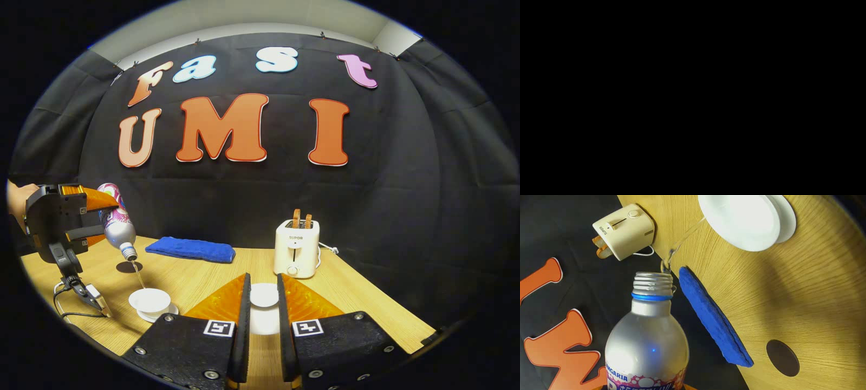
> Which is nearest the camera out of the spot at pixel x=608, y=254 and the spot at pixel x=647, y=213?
Looks like the spot at pixel x=647, y=213.
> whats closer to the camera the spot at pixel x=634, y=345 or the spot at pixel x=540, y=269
Pretty sure it's the spot at pixel x=634, y=345.
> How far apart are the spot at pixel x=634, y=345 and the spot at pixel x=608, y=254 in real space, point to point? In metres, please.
~0.535m
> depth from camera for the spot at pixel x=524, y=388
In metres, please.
The depth is 0.267m.
